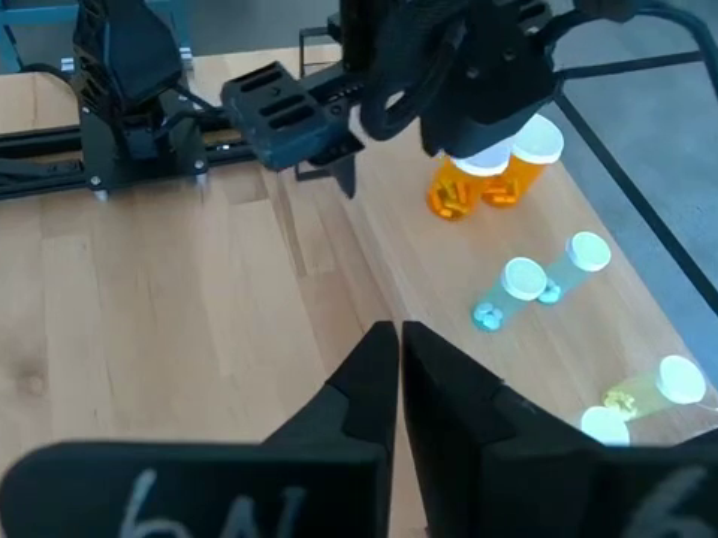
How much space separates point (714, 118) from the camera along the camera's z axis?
216.1 centimetres

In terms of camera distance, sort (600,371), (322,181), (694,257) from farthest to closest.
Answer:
(694,257) → (322,181) → (600,371)

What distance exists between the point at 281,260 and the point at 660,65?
8.372 feet

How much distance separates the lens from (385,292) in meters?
0.515

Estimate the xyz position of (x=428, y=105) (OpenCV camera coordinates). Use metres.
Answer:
(0.031, -0.074, 0.217)

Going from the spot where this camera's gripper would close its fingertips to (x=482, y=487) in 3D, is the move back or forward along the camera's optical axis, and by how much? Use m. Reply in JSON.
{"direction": "back", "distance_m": 0.048}

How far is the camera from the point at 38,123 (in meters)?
0.553

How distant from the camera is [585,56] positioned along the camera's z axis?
7.437ft

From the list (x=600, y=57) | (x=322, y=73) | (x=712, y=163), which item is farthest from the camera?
(x=600, y=57)

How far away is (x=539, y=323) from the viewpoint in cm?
35.3

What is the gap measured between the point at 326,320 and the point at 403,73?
31.1cm

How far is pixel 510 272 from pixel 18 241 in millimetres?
472

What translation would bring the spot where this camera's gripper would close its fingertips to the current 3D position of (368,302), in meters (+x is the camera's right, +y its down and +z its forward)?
(0.002, 0.017, 0.396)

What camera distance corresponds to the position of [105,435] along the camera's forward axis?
40.1 cm

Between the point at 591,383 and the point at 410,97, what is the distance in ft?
0.784

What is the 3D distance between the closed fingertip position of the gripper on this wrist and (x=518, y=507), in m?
0.059

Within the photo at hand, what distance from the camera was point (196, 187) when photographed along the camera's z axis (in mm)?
545

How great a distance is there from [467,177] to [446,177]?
0.058 ft

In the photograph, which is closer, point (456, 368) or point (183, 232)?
point (456, 368)

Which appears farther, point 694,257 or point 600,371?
point 694,257

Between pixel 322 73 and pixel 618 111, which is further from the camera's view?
pixel 618 111

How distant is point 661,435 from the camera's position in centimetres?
32.0

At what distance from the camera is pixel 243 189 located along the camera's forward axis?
554 mm

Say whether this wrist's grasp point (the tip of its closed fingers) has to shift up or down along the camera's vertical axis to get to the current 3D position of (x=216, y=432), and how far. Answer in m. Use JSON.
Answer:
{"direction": "down", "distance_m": 0.124}

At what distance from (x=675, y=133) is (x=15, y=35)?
267.4cm

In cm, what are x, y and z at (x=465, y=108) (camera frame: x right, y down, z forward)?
(4.6, -6.9, 20.7)

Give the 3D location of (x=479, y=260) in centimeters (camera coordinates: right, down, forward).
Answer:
(9.2, -0.6, 37.3)
